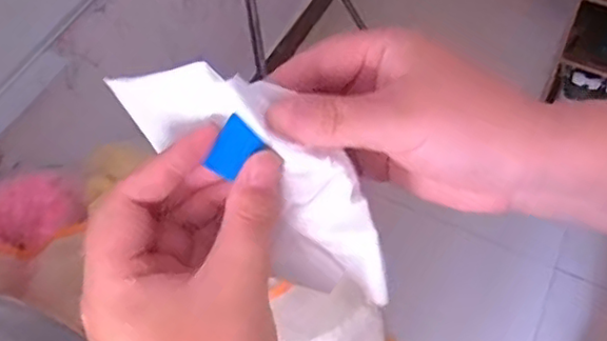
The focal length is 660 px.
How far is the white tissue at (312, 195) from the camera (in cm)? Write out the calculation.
Opposite edges: (161, 71), (386, 304)
True size ≈ 14.3 cm
Size in the image = √((386 − 161)² + (304 − 71)²) = 324 px
Depth = focal length × true size ÷ size in the image = 660 × 14.3 ÷ 324 = 29.1 cm
